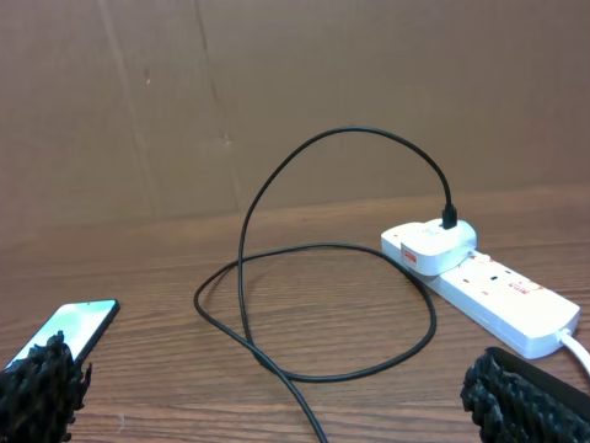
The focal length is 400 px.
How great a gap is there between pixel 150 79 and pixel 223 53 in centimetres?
11.9

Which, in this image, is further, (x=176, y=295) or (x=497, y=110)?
(x=497, y=110)

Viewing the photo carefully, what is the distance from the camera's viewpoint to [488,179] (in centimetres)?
59.7

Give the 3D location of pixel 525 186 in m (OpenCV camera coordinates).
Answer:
(0.338, -0.051, 0.591)

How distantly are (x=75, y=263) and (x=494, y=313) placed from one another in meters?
0.54

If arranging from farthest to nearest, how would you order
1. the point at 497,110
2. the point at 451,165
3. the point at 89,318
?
the point at 451,165
the point at 497,110
the point at 89,318

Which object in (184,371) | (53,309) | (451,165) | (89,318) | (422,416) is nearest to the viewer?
(422,416)

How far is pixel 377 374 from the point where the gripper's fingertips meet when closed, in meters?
0.25

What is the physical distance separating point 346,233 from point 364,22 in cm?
27.9

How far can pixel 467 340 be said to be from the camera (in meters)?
0.34

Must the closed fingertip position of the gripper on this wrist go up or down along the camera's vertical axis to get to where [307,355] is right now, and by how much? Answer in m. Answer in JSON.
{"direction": "down", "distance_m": 0.082}

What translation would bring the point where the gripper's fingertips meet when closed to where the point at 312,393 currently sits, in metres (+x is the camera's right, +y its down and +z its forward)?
(0.017, 0.100, 0.217)

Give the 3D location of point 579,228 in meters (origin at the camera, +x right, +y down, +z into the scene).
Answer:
(0.332, 0.008, 0.471)

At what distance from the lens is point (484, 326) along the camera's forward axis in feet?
1.14

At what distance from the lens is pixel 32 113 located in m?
0.62

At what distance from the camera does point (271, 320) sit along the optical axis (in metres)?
0.40

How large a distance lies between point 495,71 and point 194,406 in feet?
1.76

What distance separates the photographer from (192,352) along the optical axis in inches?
14.60

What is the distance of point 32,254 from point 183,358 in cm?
41.6

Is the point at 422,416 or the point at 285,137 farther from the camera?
the point at 285,137

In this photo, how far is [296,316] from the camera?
0.40 meters

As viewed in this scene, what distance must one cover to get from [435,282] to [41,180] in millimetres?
657

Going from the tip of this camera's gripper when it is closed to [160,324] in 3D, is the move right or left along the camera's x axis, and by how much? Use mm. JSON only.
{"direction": "left", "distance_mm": 139}

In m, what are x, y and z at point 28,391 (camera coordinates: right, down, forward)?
(-0.050, 0.032, 0.073)

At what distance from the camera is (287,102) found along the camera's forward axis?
1.903 ft

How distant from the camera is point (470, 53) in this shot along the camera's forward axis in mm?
529

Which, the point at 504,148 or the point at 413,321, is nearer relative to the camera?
the point at 413,321
